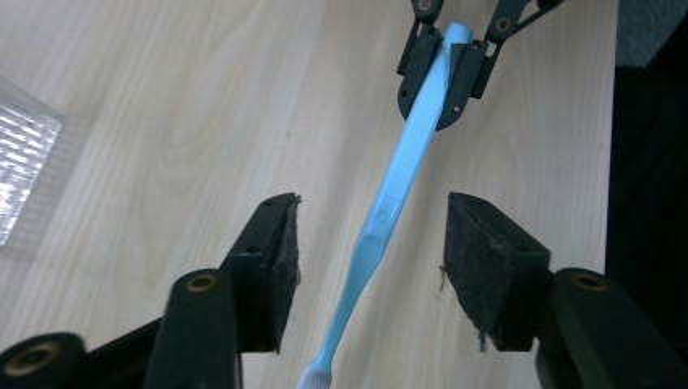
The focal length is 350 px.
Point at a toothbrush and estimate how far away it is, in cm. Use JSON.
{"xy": [424, 117], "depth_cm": 14.7}
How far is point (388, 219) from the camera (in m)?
0.141
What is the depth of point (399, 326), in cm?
18.7
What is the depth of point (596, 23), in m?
0.230
